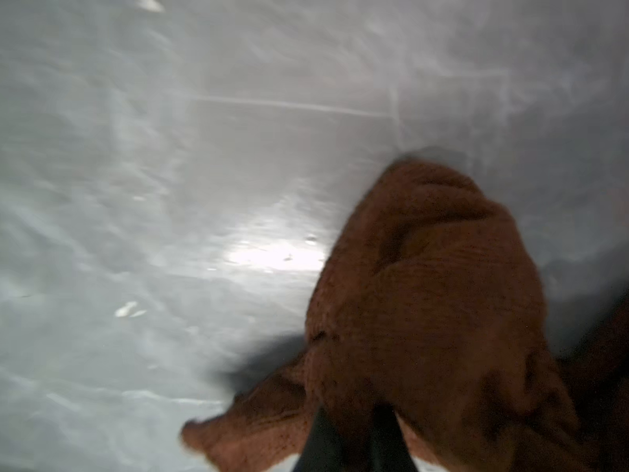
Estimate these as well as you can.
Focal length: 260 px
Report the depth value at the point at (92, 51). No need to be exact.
Roughly 10 centimeters from the viewpoint.
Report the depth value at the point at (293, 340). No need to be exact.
Roughly 12 centimeters from the viewpoint.
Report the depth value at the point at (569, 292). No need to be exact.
Roughly 8 centimeters from the viewpoint.
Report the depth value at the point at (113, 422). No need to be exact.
Roughly 17 centimeters from the viewpoint.
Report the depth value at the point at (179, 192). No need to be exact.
Roughly 11 centimeters from the viewpoint.
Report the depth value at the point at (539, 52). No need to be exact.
Roughly 7 centimeters from the viewpoint.
